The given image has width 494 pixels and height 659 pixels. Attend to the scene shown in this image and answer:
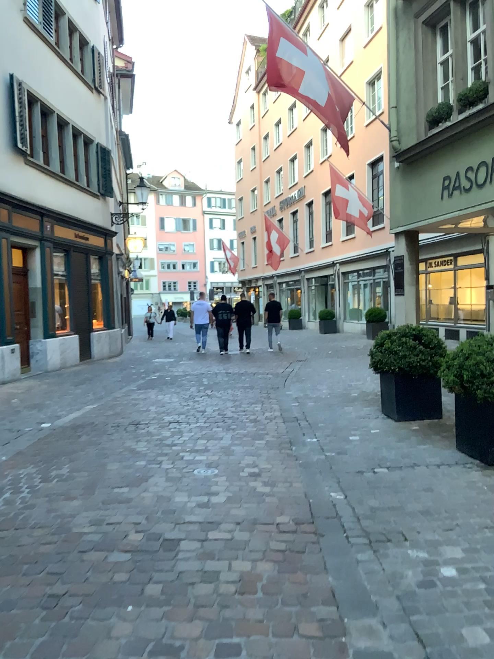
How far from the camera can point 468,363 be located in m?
4.13

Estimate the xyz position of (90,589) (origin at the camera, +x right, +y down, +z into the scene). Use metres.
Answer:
(-0.69, 1.19, 2.44)

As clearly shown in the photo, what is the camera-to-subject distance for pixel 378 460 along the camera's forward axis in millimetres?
4410

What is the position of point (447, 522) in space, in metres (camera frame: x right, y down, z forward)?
(1.17, 1.16, 3.17)

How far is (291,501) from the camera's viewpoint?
3.56m

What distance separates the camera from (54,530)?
10.3 feet

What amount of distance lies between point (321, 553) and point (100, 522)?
4.26 feet

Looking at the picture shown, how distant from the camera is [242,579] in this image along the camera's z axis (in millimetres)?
2551

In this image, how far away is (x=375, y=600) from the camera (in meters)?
2.40

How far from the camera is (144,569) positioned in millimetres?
2631

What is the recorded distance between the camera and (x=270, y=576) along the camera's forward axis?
8.47ft

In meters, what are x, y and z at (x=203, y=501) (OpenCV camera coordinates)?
(-0.27, 1.15, 3.52)

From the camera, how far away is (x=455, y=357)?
175 inches

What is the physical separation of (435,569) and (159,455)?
252cm
